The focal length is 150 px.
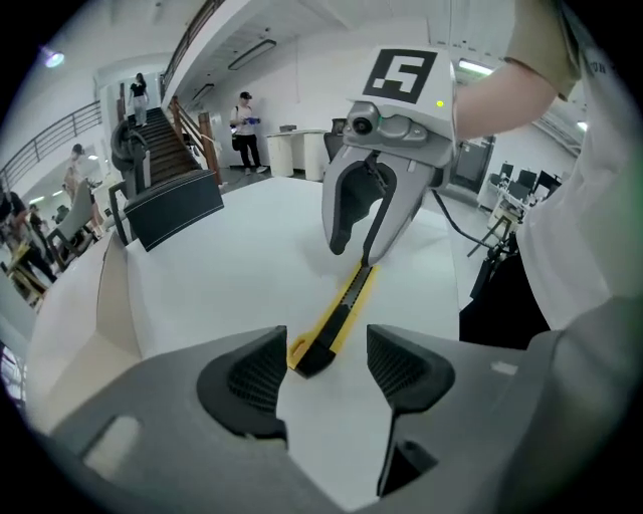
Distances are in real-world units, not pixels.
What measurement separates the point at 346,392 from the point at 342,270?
13.0 cm

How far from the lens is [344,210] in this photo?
14.9 centimetres

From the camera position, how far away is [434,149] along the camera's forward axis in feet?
0.292

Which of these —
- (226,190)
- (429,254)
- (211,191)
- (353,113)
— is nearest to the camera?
(353,113)

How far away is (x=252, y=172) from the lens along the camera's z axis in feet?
9.781

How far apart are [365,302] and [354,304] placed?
0.064ft

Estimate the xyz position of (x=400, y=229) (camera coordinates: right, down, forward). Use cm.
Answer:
(6.1, -1.8, 11.2)

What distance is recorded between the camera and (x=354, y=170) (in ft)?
0.447

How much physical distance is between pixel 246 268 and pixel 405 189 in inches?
7.65

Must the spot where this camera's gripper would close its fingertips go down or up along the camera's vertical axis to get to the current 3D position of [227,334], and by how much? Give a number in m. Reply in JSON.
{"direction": "down", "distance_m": 0.023}

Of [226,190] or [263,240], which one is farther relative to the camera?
[226,190]

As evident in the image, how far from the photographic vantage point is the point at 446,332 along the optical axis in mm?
119

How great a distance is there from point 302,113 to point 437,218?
287.8 cm

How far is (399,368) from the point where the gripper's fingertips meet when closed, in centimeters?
6.2

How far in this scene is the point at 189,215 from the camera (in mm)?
252

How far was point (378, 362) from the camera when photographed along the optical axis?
71mm

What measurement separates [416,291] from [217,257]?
0.885 ft

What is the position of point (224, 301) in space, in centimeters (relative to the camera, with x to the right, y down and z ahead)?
(-10.7, 5.4, 14.2)

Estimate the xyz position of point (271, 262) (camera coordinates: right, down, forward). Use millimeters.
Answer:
(-69, 14, 194)

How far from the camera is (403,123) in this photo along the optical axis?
91 mm

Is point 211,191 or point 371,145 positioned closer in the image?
point 371,145

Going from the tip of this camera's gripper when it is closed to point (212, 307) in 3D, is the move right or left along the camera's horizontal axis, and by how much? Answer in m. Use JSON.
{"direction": "left", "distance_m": 0.127}

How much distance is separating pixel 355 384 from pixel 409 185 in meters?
0.162

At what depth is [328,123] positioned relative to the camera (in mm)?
1952

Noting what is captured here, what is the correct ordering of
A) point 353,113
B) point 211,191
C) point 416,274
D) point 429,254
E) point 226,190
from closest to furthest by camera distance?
point 353,113 → point 416,274 → point 429,254 → point 211,191 → point 226,190

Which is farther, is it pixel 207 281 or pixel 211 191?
pixel 211 191

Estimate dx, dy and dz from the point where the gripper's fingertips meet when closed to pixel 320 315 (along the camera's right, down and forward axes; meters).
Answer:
(-0.011, 0.008, 0.030)
